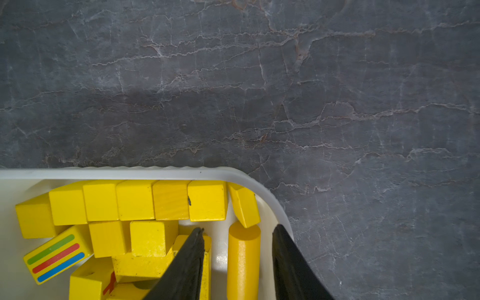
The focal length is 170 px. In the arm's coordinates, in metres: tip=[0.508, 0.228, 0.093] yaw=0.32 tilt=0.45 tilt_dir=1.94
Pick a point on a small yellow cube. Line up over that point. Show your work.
Small yellow cube: at (134, 191)
Spot straight below the gripper: (238, 207)
Offset right in the image ≈ -0.089 m
Offset up in the image ≈ 0.012 m
Image right, in the arm's axes = (cos(yaw), sin(yaw)) = (cos(0.32), sin(0.32)) = (0.949, 0.315)
Image up, in the arm's axes = (-sin(yaw), cos(yaw)) = (-0.315, 0.949)
Move = offset right × image right + offset up × image up = -0.089 × (0.949, 0.315) + 0.012 × (-0.315, 0.949) = (-0.088, -0.017) m
New position = tip + move = (0.508, 0.228) + (-0.088, -0.017) = (0.420, 0.211) m
Distance to move = √((-0.088)² + (-0.017)²) = 0.090 m
Lined up before moving (within 0.02 m)? 0.090 ≥ 0.02, so no
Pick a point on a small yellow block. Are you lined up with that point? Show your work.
Small yellow block: at (207, 192)
Spot straight below the gripper: (238, 207)
Offset right in the image ≈ -0.025 m
Offset up in the image ≈ 0.013 m
Image right, in the arm's axes = (cos(yaw), sin(yaw)) = (cos(0.32), sin(0.32)) = (0.949, 0.315)
Image up, in the arm's axes = (-sin(yaw), cos(yaw)) = (-0.315, 0.949)
Move = offset right × image right + offset up × image up = -0.025 × (0.949, 0.315) + 0.013 × (-0.315, 0.949) = (-0.028, 0.004) m
New position = tip + move = (0.508, 0.228) + (-0.028, 0.004) = (0.480, 0.232) m
Distance to move = √((-0.028)² + 0.004²) = 0.028 m
Lined up (within 0.02 m)? 0.028 ≥ 0.02, so no
